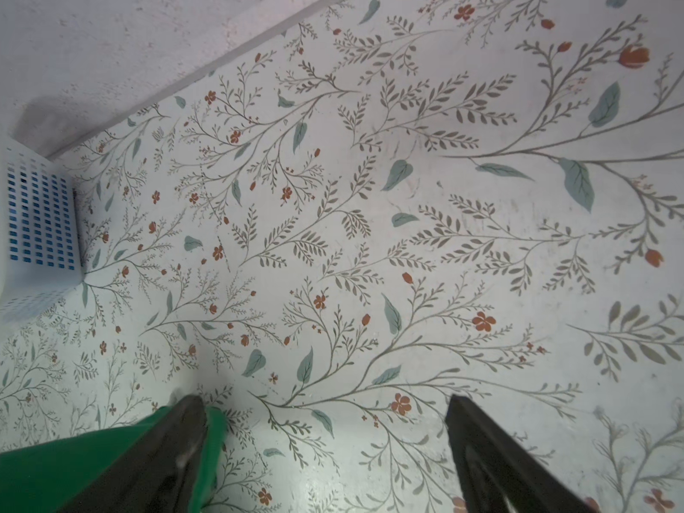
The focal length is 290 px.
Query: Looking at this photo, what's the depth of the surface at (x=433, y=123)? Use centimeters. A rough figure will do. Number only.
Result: 25
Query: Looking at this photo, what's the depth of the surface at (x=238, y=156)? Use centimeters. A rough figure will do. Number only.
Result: 33
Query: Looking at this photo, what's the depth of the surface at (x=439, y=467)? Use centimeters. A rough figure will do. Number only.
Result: 23
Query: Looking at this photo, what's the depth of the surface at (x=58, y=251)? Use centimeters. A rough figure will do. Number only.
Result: 39
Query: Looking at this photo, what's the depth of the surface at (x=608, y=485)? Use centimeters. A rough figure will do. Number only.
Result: 19
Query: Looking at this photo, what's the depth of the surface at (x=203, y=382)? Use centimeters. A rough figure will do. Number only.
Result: 32
